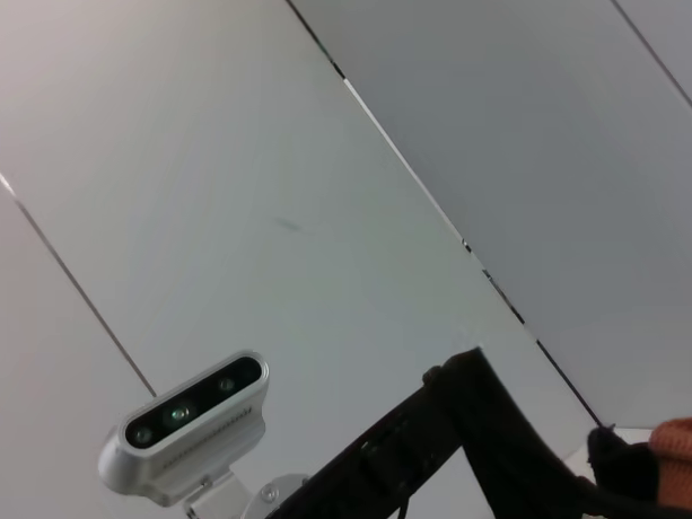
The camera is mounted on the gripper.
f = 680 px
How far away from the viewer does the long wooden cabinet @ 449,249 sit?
not found
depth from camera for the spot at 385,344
850 millimeters
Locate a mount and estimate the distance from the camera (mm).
219,503, 341 millimeters
